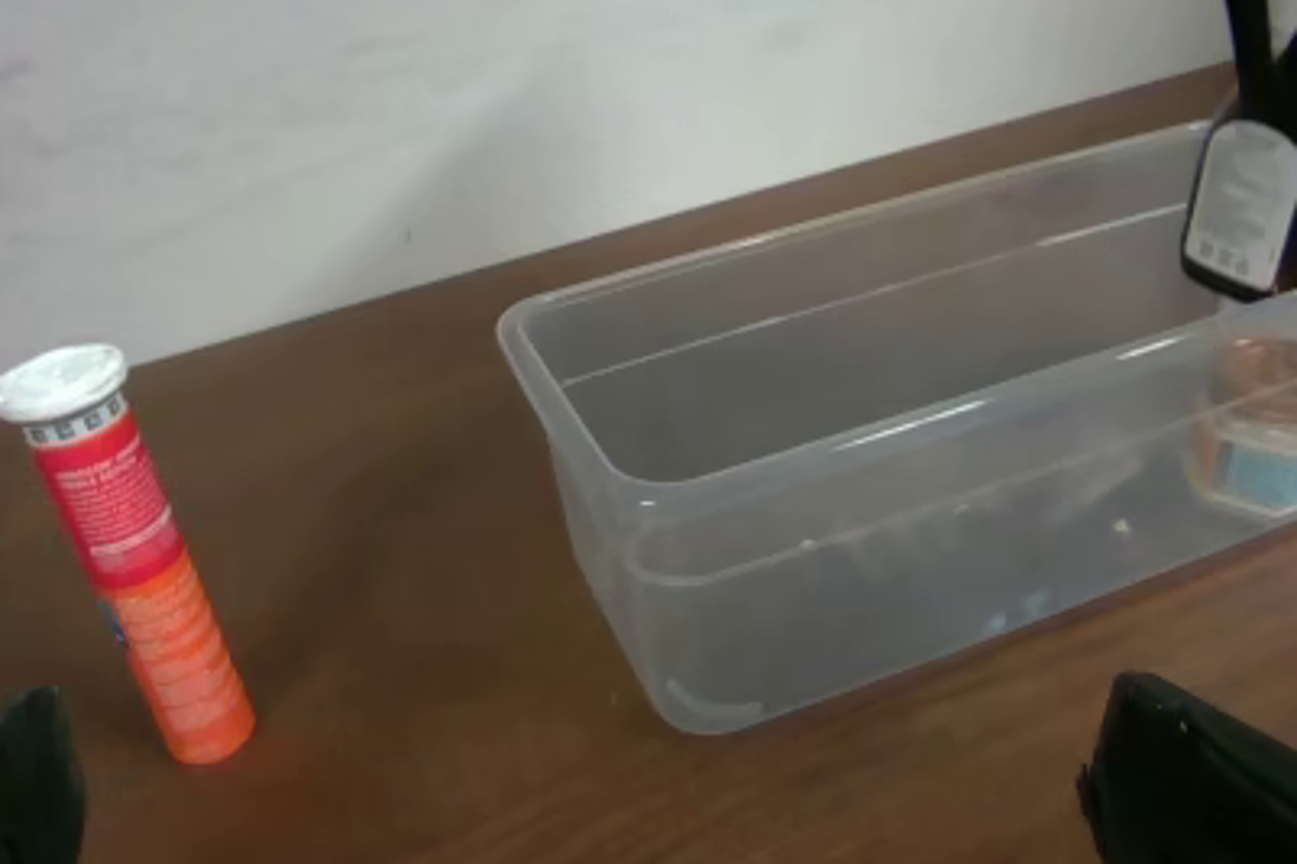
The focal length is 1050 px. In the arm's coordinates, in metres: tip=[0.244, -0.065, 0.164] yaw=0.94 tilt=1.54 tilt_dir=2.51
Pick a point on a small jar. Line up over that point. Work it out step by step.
Small jar: at (1272, 425)
Where the gripper would land: below the picture
Error right in the picture ≈ 0.202 m
Error up in the picture ≈ 0.217 m
Picture right, in the arm's axes = (cos(yaw), sin(yaw)) = (cos(0.94), sin(0.94)) = (0.590, 0.808)
Picture up, in the arm's axes = (-sin(yaw), cos(yaw)) = (-0.808, 0.590)
Move = error right * picture right + error up * picture up = 0.202 * (0.590, 0.808) + 0.217 * (-0.808, 0.590) = (-0.056, 0.291) m
Target = tip + move = (0.244, -0.065) + (-0.056, 0.291) = (0.188, 0.226) m
Length of the move = sqrt((-0.056)^2 + 0.291^2) = 0.296 m
Lined up to begin with (within 0.02 m)? 0.296 >= 0.02, so no
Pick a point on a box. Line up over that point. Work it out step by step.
Box: at (868, 444)
Where the gripper would land: below the picture
Error right in the picture ≈ 0.061 m
Error up in the picture ≈ 0.162 m
Picture right, in the arm's axes = (cos(yaw), sin(yaw)) = (cos(0.94), sin(0.94)) = (0.590, 0.808)
Picture up, in the arm's axes = (-sin(yaw), cos(yaw)) = (-0.808, 0.590)
Move = error right * picture right + error up * picture up = 0.061 * (0.590, 0.808) + 0.162 * (-0.808, 0.590) = (-0.095, 0.145) m
Target = tip + move = (0.244, -0.065) + (-0.095, 0.145) = (0.149, 0.080) m
Length of the move = sqrt((-0.095)^2 + 0.145^2) = 0.173 m
Lined up to begin with (within 0.02 m)? 0.173 >= 0.02, so no
